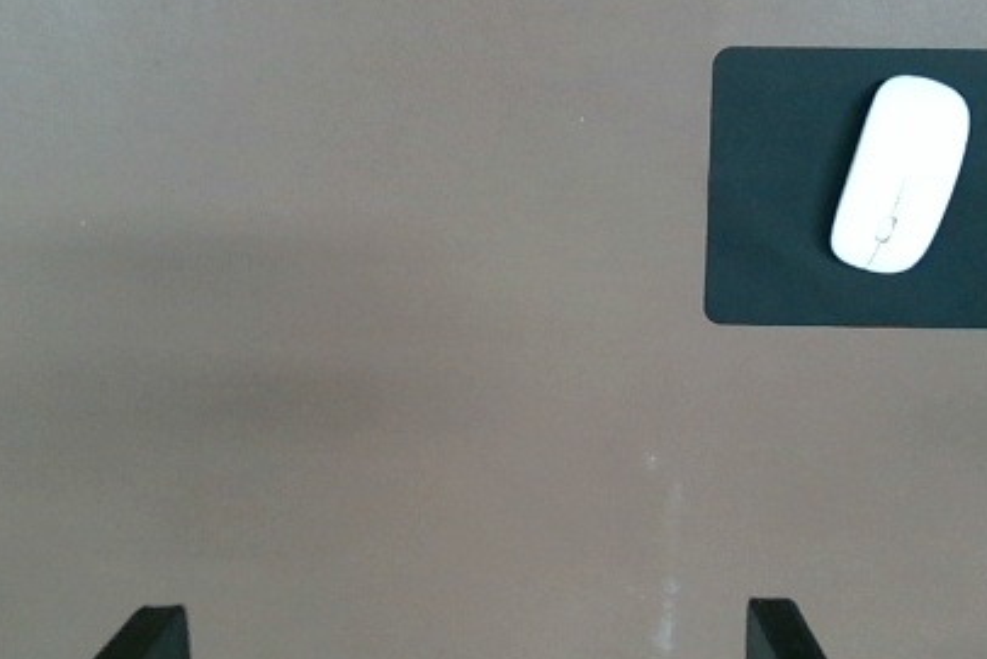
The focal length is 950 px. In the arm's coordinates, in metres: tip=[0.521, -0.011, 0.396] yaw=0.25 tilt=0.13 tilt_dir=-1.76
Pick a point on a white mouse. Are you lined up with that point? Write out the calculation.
White mouse: at (905, 166)
Spot straight below the gripper: (551, 231)
Error right in the image ≈ 0.198 m
Error up in the image ≈ 0.037 m
Image right, in the arm's axes = (cos(yaw), sin(yaw)) = (cos(0.25), sin(0.25)) = (0.969, 0.247)
Image up, in the arm's axes = (-sin(yaw), cos(yaw)) = (-0.247, 0.969)
Move = error right × image right + error up × image up = 0.198 × (0.969, 0.247) + 0.037 × (-0.247, 0.969) = (0.183, 0.085) m
New position = tip + move = (0.521, -0.011) + (0.183, 0.085) = (0.704, 0.074) m
Length of the move = √(0.183² + 0.085²) = 0.202 m
Lined up (within 0.02 m)? 0.202 ≥ 0.02, so no
